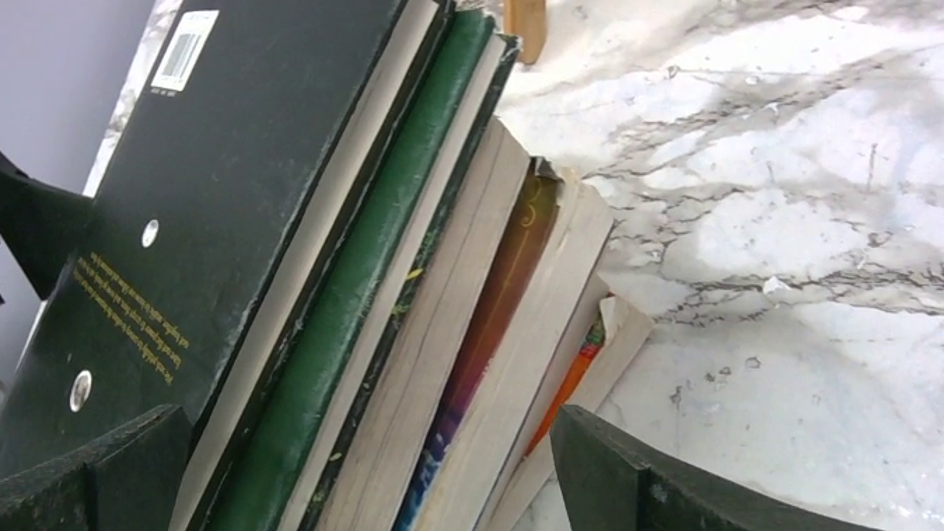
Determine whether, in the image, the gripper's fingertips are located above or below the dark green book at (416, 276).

below

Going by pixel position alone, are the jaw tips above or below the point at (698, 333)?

below

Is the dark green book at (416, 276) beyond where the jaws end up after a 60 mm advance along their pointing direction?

no

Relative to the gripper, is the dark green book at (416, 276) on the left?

no

